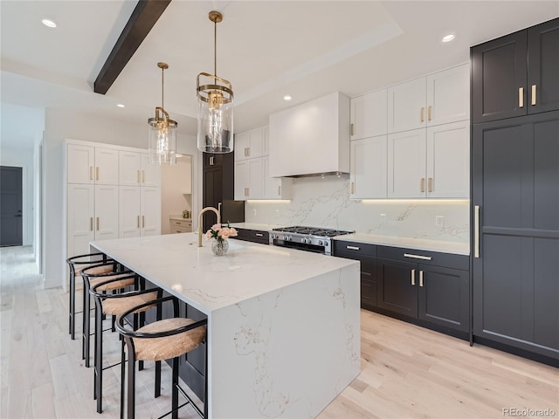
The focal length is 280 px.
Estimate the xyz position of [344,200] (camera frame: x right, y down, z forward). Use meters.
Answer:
(0.92, -0.13, 3.97)

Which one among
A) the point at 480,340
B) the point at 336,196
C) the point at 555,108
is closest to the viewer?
the point at 555,108

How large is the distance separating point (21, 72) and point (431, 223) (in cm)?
483

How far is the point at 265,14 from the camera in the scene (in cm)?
222

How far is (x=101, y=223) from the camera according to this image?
4.29 metres

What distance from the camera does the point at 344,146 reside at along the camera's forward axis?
3.56 metres

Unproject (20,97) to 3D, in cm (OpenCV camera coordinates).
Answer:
(-336, -146, 363)

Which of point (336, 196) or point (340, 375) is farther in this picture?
point (336, 196)

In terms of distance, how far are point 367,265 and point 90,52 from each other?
367 cm

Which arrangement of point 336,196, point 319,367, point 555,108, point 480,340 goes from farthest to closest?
point 336,196 → point 480,340 → point 555,108 → point 319,367

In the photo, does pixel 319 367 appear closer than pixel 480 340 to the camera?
Yes

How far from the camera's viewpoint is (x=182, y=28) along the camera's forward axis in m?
2.42

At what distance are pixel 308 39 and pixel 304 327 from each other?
243 centimetres

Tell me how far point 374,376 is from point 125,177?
14.5 ft

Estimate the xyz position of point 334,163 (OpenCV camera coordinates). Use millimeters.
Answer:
(682, -573, 3498)

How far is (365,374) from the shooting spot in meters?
2.10

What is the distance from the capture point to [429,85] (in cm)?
293

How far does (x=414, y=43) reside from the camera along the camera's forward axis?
7.80 feet

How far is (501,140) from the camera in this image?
7.61 ft

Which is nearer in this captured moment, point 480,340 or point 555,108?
point 555,108

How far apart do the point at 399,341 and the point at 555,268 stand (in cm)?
133

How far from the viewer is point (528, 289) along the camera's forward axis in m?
2.21

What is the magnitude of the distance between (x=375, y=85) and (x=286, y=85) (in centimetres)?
103
